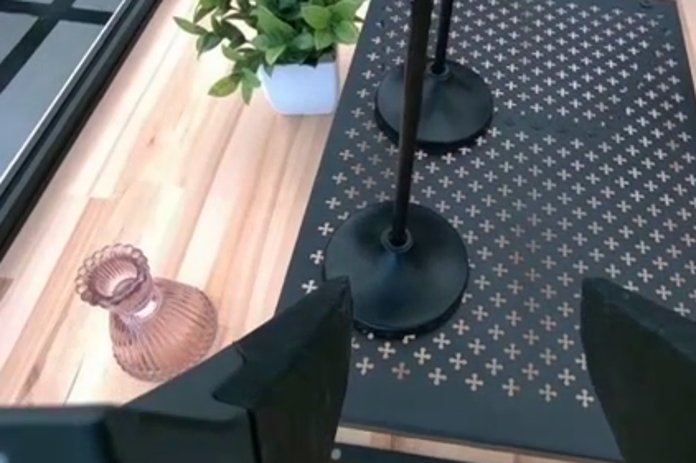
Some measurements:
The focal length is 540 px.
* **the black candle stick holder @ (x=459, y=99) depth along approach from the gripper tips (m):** 0.21
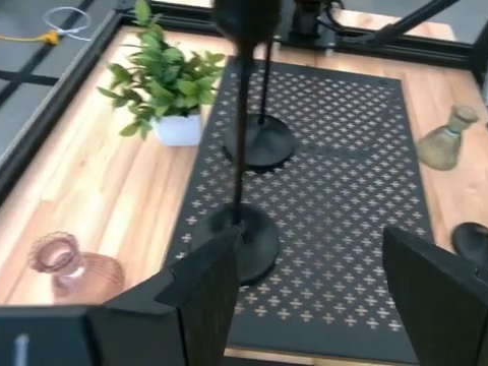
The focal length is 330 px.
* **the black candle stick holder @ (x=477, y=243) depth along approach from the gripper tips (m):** 0.29
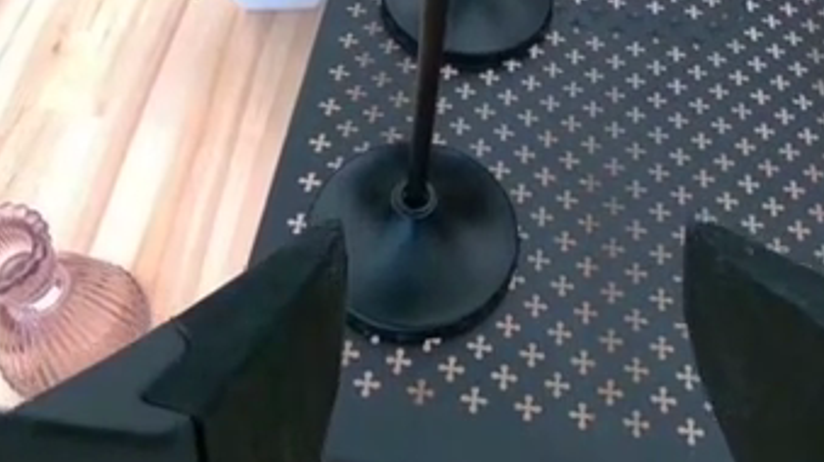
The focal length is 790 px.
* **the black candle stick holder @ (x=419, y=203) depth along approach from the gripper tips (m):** 0.11
